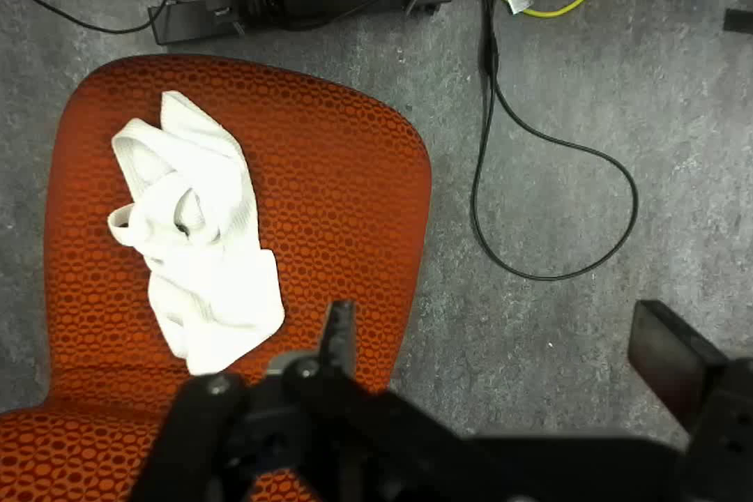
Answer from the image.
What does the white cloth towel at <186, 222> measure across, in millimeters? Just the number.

155

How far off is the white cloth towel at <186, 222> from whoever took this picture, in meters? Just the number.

0.625

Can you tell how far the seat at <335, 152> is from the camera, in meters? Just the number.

0.705

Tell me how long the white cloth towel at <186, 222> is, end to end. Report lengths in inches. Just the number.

12.8

